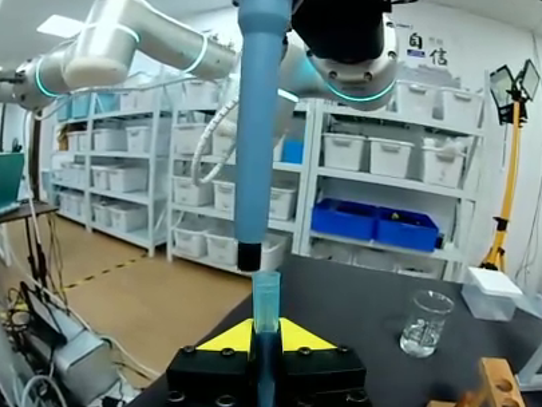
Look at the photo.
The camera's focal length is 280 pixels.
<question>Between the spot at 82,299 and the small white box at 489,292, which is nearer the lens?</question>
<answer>small white box at 489,292</answer>
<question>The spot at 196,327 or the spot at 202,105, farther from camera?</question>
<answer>spot at 202,105</answer>
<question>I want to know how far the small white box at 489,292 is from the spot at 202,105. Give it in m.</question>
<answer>2.2</answer>
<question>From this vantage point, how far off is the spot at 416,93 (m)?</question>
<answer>1.6</answer>
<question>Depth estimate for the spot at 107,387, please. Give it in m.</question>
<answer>0.8</answer>
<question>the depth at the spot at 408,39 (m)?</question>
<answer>1.9</answer>
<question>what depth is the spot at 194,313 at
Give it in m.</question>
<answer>1.7</answer>
